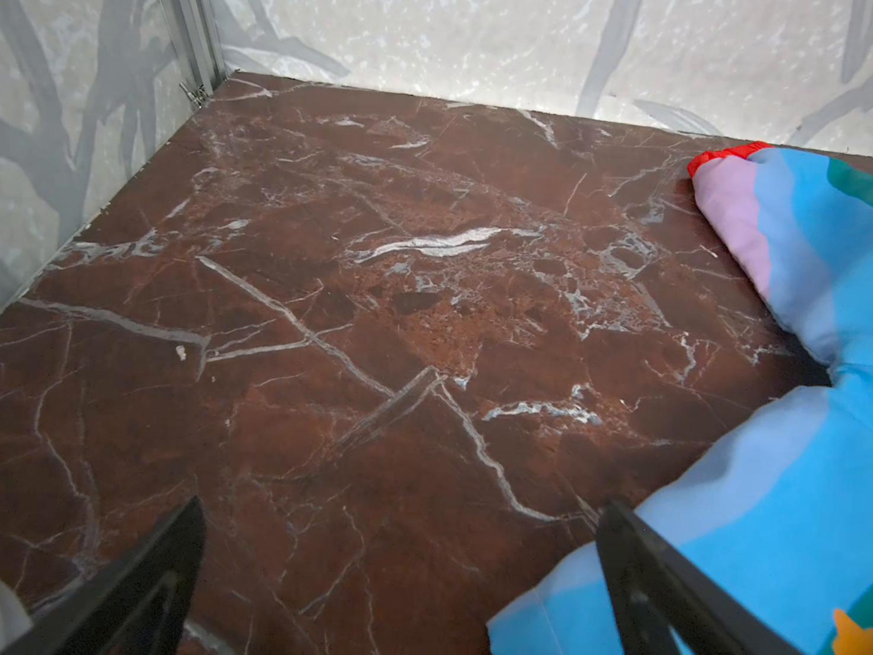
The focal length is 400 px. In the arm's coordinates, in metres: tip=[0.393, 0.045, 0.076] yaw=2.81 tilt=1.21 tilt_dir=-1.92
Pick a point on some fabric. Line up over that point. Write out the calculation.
Fabric: at (816, 512)
Where the gripper would land: (385, 584)
Gap right in the image ≈ 0.162 m
Gap up in the image ≈ 0.018 m
Image right, in the arm's axes = (cos(yaw), sin(yaw)) = (cos(2.81), sin(2.81)) = (-0.946, 0.326)
Image up, in the arm's axes = (-sin(yaw), cos(yaw)) = (-0.326, -0.946)
Move = gap right × image right + gap up × image up = 0.162 × (-0.946, 0.326) + 0.018 × (-0.326, -0.946) = (-0.159, 0.036) m
New position = tip + move = (0.393, 0.045) + (-0.159, 0.036) = (0.234, 0.081) m
Distance to move = √((-0.159)² + 0.036²) = 0.163 m
Already lined up (within 0.02 m)? 0.163 ≥ 0.02, so no
